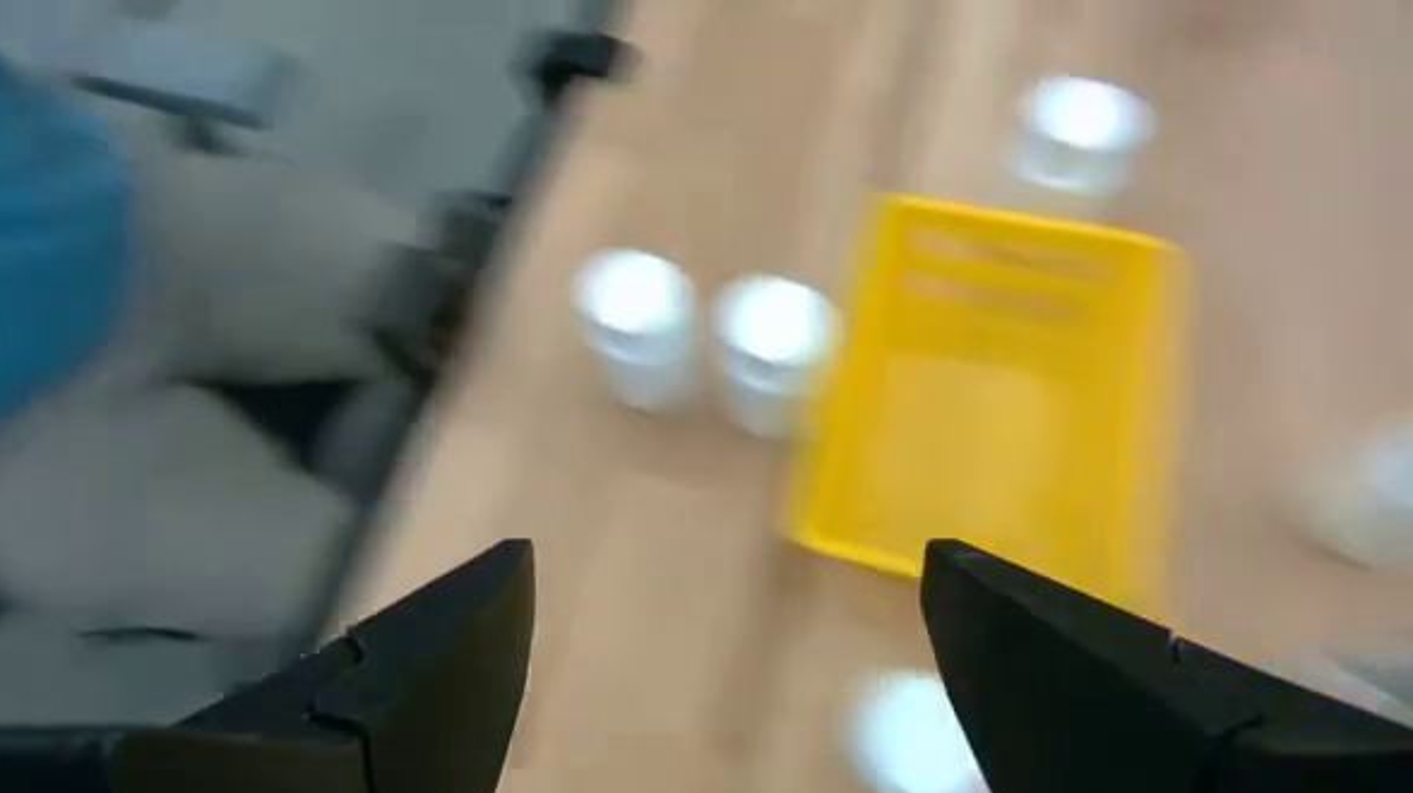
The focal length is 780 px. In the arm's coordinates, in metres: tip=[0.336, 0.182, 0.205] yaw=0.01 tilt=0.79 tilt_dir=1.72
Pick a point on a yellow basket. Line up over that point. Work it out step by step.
Yellow basket: pixel (996, 419)
Spot straight below the gripper: (753, 707)
Offset right in the picture ≈ 0.110 m
Offset up in the picture ≈ 0.115 m
Picture right, in the arm's axes = (cos(yaw), sin(yaw)) = (cos(0.01), sin(0.01)) = (1.000, 0.010)
Picture up, in the arm's axes = (-sin(yaw), cos(yaw)) = (-0.010, 1.000)
Move = offset right × picture right + offset up × picture up = 0.110 × (1.000, 0.010) + 0.115 × (-0.010, 1.000) = (0.109, 0.116) m
New position = tip + move = (0.336, 0.182) + (0.109, 0.116) = (0.445, 0.298) m
Distance to move = √(0.109² + 0.116²) = 0.159 m
Lined up already (within 0.02 m)? 0.159 ≥ 0.02, so no
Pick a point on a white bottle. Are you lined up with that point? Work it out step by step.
White bottle: pixel (633, 284)
Spot straight below the gripper: (753, 707)
Offset right in the picture ≈ -0.037 m
Offset up in the picture ≈ 0.147 m
Picture right, in the arm's axes = (cos(yaw), sin(yaw)) = (cos(0.01), sin(0.01)) = (1.000, 0.010)
Picture up, in the arm's axes = (-sin(yaw), cos(yaw)) = (-0.010, 1.000)
Move = offset right × picture right + offset up × picture up = -0.037 × (1.000, 0.010) + 0.147 × (-0.010, 1.000) = (-0.038, 0.147) m
New position = tip + move = (0.336, 0.182) + (-0.038, 0.147) = (0.298, 0.329) m
Distance to move = √((-0.038)² + 0.147²) = 0.152 m
Lined up (within 0.02 m)? 0.152 ≥ 0.02, so no
